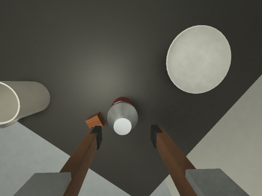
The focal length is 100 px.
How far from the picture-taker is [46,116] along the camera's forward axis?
0.290 meters

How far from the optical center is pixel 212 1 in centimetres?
28.5

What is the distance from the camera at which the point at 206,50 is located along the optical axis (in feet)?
0.954

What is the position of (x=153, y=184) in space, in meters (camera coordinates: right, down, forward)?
(0.075, 0.297, 0.356)

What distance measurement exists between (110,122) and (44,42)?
28.5cm

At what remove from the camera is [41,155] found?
1009 millimetres

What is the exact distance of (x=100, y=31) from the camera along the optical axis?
269 mm

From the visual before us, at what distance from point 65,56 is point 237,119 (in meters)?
0.784

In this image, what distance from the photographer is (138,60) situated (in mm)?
290

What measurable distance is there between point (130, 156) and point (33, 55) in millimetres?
413

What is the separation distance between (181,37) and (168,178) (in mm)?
724

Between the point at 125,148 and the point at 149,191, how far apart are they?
0.585ft

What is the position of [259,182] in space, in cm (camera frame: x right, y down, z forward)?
(42.0, 27.9, 36.5)

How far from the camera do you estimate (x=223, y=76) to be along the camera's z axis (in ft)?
0.888

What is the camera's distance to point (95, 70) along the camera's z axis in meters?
0.283

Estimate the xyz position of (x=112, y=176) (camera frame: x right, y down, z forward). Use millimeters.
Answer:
(-64, 262, 338)

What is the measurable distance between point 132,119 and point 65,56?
253 mm

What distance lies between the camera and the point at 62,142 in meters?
0.306
